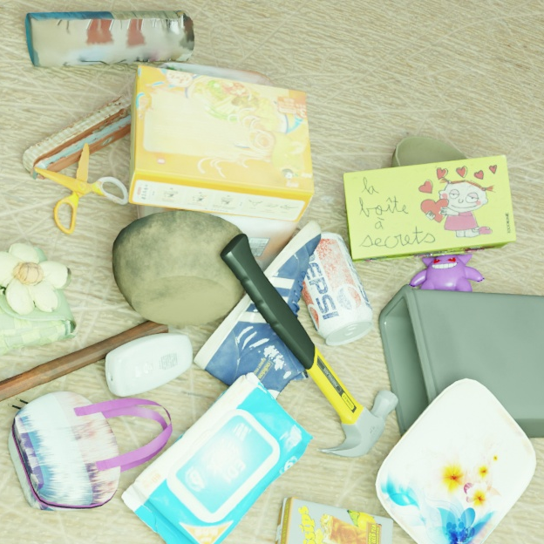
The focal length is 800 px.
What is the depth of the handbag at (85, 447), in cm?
87.4
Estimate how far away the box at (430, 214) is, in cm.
109.2
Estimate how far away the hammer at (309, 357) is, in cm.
92.0
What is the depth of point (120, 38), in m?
1.103
